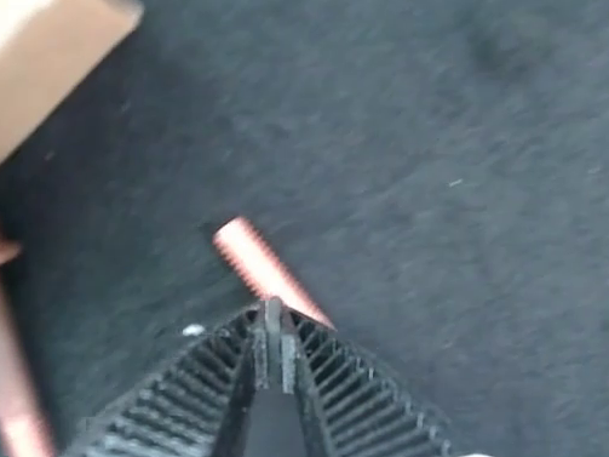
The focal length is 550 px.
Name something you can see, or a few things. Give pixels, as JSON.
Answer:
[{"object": "bolt", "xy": [252, 261]}]

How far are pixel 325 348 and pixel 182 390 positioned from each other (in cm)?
2.9

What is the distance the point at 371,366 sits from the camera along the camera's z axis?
0.11m

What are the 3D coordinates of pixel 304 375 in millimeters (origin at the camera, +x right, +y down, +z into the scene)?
(0, 29, 107)

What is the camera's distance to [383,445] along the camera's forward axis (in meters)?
0.08

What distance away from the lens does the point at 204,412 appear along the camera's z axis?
0.09 meters

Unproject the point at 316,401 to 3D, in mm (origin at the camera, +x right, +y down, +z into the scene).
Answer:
(2, 30, 96)

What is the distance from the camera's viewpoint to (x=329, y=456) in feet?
0.27

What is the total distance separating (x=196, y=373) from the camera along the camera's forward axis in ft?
0.34

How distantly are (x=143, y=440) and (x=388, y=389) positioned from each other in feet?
0.14

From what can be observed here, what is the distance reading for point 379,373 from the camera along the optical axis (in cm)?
10.4

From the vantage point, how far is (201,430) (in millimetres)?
88

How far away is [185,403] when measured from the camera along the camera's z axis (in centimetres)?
9.6
